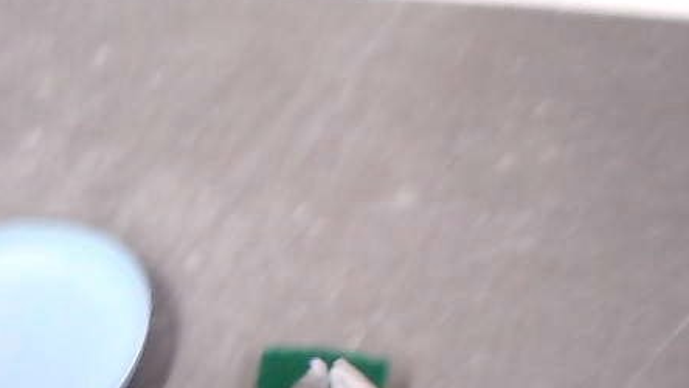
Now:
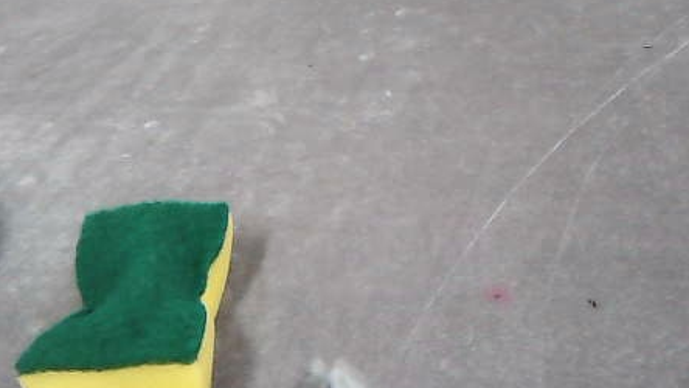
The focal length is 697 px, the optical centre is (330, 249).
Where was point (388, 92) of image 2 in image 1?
[526, 216]
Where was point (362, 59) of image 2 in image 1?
[502, 165]
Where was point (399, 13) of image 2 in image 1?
[541, 109]
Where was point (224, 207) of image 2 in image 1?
[386, 362]
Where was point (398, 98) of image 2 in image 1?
[535, 226]
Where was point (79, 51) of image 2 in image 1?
[231, 99]
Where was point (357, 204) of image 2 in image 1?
[494, 355]
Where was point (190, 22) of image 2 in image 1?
[334, 79]
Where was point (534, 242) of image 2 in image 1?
out of view
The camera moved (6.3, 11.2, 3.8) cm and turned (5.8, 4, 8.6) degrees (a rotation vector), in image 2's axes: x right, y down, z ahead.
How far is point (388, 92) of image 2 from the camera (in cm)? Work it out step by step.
Same point in image 1: (526, 216)
Lens distortion: small
Corrected for the turn = (526, 216) rotated by (-5.8, -4, -8.6) degrees = (473, 262)
Parallax in y = 262 - 92 = 170 px
Pixels from centre = 262 - 249 = 13 px
Depth = (focal length * move down - pixels from centre * move ahead) / parallax = (697 * 11.2 - 13 * 3.8) / 170 = (7806.4 - 49.4) / 170 = 7757 / 170 = 45.6 cm
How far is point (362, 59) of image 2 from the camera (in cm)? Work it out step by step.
Same point in image 1: (502, 165)
Lens distortion: small
Corrected for the turn = (502, 165) rotated by (-5.8, -4, -8.6) degrees = (441, 216)
Parallax in y = 216 - 59 = 157 px
Pixels from centre = 216 - 249 = -33 px
Depth = (focal length * move down - pixels from centre * move ahead) / parallax = (697 * 11.2 - (-33) * 3.8) / 157 = (7806.4 - (-125.4)) / 157 = 7931.8 / 157 = 50.5 cm
